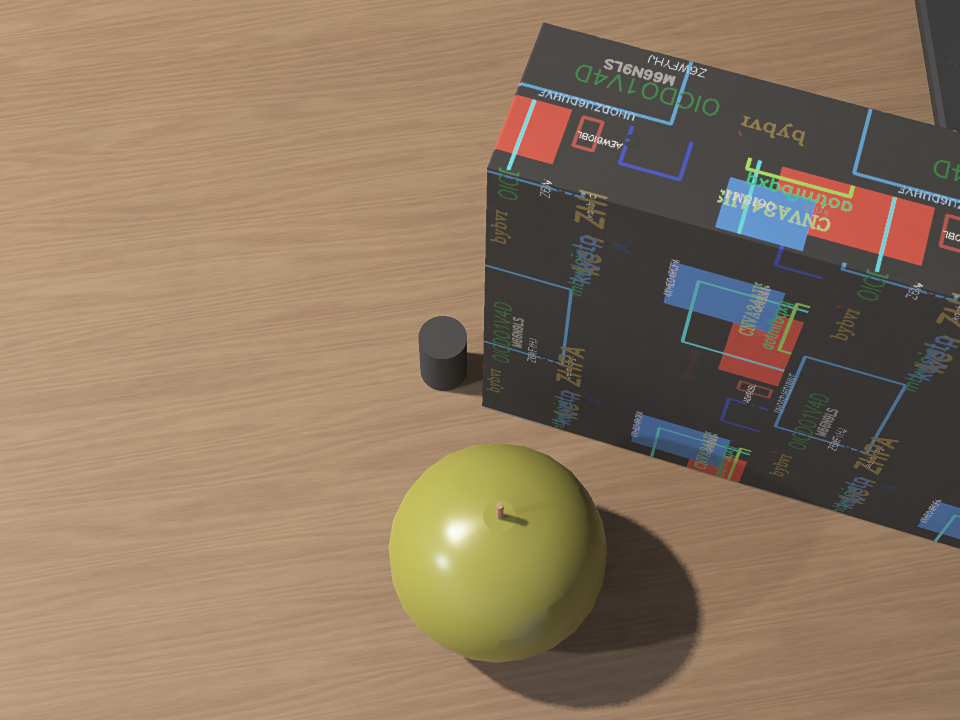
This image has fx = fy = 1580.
(1) How far does the spot at (587, 488) lie from the point of view of this shot? (in cm) Format: JSON
Solution: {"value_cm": 61.3}
(2) Work out whether the cap @ (443, 353) or the spot at (867, 344) is the more distant one. Format: JSON
Solution: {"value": "cap @ (443, 353)"}
(3) Depth to the spot at (688, 179), please. (in cm) Format: JSON
Solution: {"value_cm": 47.3}
(4) I'm wondering how far the cap @ (443, 353) is from the spot at (587, 488). (in cm) Format: JSON
Solution: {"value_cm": 7.7}
(5) how much further back is the spot at (730, 564) compared to the spot at (705, 300)
(in cm) Format: JSON
Solution: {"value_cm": 9.8}
